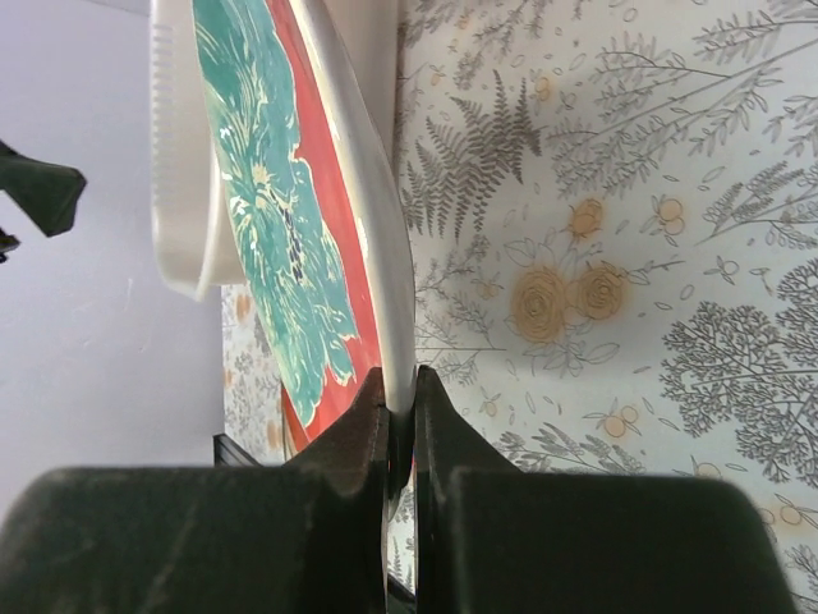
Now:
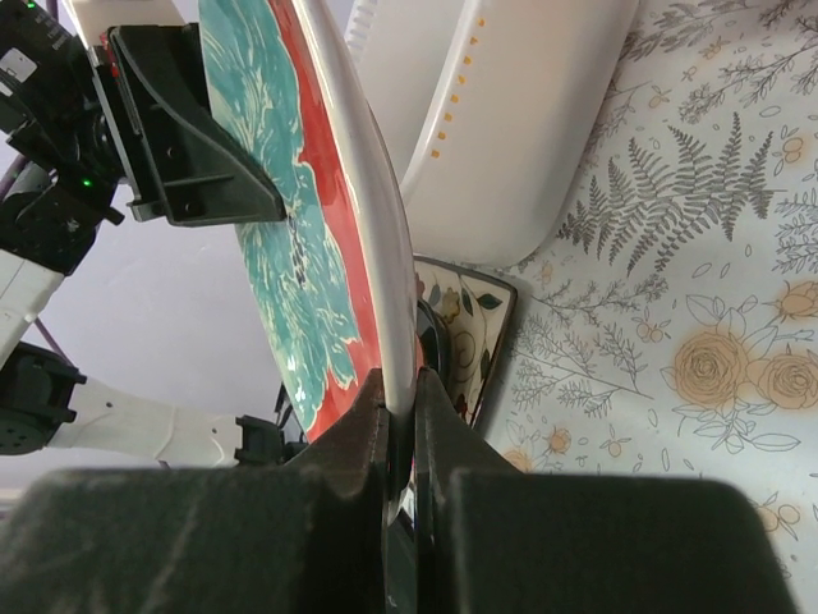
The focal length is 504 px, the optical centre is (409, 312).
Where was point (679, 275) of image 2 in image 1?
[494, 229]
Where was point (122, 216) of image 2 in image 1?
out of view
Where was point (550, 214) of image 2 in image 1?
hidden
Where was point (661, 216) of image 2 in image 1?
[467, 180]
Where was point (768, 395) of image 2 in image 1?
[586, 313]
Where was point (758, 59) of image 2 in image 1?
[497, 18]
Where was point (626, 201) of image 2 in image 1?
[438, 175]
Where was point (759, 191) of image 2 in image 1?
[530, 132]
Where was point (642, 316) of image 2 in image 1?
[477, 277]
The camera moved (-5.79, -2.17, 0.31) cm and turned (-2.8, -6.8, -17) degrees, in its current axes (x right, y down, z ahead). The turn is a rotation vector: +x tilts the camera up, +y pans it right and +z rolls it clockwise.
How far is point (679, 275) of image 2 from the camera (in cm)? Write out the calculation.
Match in image 1: (494, 229)
Lens distortion: small
Corrected for the turn = (494, 229) rotated by (2.8, 6.8, 17) degrees = (583, 240)
Disparity in x = 583 − 679 = -96 px
Pixels from centre = 583 − 409 = 174 px
Depth = (focal length × move right − pixels from centre × move ahead) ÷ disparity = (504 × (-5.79) − 174 × 0.31) ÷ (-96) = (-2918.16 − 53.94) ÷ (-96) = -2972.1 ÷ (-96) = 31.0 cm
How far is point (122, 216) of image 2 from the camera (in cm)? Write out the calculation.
Match in image 1: out of view, so can't triangulate
Depth ≈ 36.0 cm
